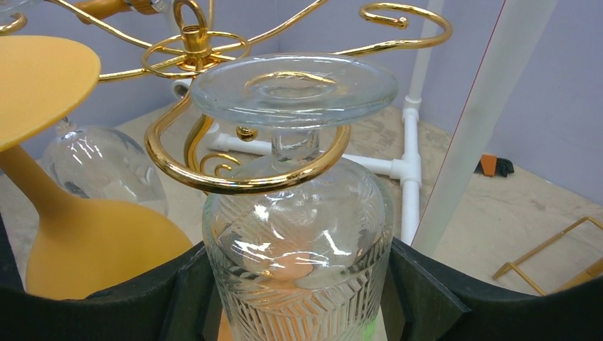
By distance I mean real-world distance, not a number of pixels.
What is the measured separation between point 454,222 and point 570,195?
8.38 inches

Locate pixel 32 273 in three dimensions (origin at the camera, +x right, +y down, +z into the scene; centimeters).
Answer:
(-11.9, 4.3, 13.2)

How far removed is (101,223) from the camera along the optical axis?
0.136 m

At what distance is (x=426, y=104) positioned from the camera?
0.624 m

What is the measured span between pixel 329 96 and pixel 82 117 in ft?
2.302

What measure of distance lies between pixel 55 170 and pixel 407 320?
22.9 centimetres

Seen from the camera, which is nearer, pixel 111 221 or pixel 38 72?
pixel 38 72

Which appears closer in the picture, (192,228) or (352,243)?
(352,243)

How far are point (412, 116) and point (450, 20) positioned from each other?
0.177 metres

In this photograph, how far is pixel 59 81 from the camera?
9.1 centimetres

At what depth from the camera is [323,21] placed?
0.716 metres

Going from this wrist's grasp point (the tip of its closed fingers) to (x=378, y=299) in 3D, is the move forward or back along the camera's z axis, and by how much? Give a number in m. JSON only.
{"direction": "back", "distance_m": 0.030}

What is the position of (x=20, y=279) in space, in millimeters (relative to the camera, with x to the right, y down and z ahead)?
(-392, 143, 416)

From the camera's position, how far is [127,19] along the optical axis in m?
0.591

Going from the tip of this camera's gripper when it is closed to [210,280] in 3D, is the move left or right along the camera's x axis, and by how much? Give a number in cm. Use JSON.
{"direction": "left", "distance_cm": 3.1}

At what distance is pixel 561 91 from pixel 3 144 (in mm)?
600

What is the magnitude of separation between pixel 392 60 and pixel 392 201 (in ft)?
1.052

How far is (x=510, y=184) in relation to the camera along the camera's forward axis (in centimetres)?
51.8

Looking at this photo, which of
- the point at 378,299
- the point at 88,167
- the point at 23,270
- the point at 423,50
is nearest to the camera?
the point at 378,299

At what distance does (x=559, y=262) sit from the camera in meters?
0.416

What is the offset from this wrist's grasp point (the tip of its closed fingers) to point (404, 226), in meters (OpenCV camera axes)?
(0.139, 0.046, 0.285)

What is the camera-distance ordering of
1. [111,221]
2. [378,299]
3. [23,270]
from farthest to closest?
[23,270]
[111,221]
[378,299]

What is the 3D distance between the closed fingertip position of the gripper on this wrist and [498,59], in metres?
0.152

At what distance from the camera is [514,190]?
1.666 feet

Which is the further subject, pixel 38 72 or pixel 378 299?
pixel 378 299

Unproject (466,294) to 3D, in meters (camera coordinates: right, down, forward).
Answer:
(0.034, 0.026, 0.065)

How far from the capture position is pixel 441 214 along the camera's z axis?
0.286 meters
